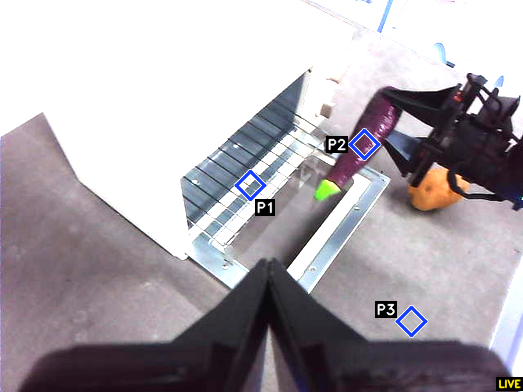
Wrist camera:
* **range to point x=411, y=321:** 50 cm
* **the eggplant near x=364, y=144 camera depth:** 46 cm
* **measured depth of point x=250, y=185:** 55 cm
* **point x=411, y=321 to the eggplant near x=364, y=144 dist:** 25 cm
